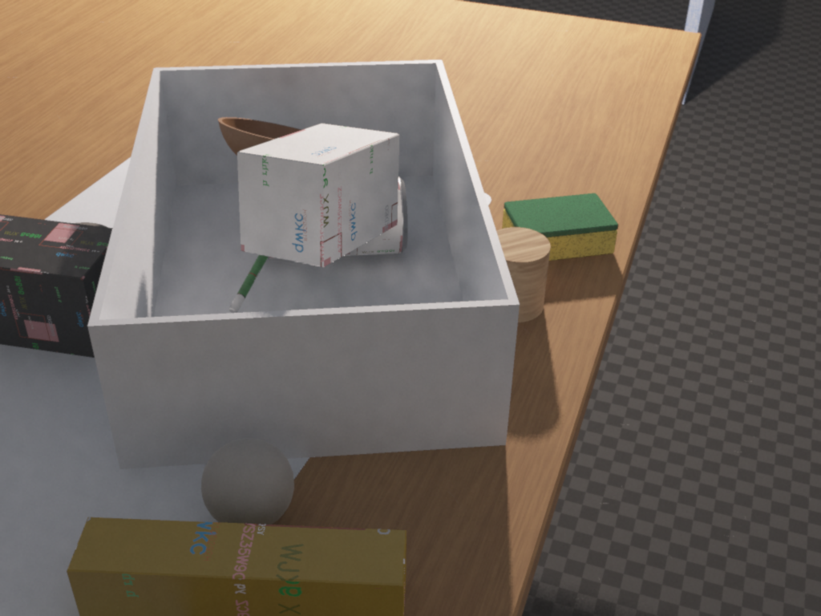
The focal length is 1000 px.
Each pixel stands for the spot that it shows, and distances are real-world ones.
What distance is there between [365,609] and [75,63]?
87.9 cm

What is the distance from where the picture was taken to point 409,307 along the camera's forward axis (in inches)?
24.13

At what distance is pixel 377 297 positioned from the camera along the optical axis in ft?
2.688

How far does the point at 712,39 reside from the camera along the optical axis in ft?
10.075

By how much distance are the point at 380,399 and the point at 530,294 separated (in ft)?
0.623

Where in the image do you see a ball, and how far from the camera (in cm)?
(248,483), 59.0 cm

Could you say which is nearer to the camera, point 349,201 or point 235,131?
point 349,201

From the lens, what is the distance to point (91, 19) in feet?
4.316

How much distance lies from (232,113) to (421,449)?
40.5 cm

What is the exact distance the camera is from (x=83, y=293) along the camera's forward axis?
0.720m

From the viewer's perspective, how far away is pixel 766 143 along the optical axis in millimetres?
2521

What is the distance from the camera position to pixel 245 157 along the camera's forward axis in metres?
0.697

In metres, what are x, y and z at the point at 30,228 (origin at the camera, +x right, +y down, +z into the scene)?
(-0.290, -0.060, 0.763)

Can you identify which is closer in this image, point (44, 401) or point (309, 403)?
point (309, 403)

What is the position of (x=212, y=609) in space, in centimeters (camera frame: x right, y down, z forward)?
(-11.0, 16.8, 55.7)

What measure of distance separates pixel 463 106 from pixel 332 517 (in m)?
0.613

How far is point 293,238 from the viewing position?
2.305 feet

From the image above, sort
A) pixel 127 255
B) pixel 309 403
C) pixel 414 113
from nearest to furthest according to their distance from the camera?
1. pixel 309 403
2. pixel 127 255
3. pixel 414 113
